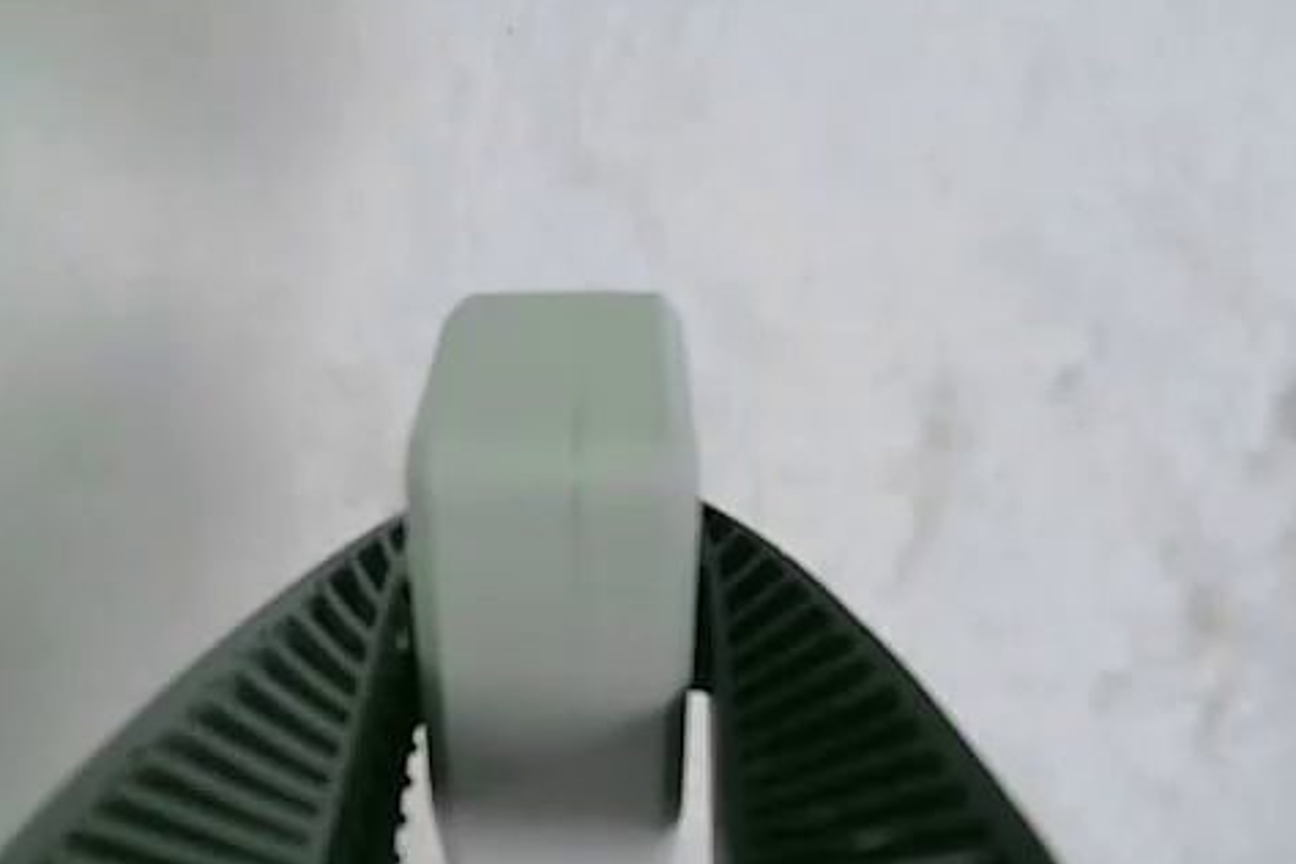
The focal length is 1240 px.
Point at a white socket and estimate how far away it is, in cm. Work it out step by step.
Location: (550, 622)
Opposite edges: (411, 609), (695, 609)
Size in the image = 695 − 411 = 284 px
Physical size ≈ 2.3 cm
Distance from the camera = focal length × physical size / size in the image = 1240 × 2.3 / 284 = 10.0 cm
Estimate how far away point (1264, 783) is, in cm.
23.1
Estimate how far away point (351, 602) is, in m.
0.11
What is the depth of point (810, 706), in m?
0.10
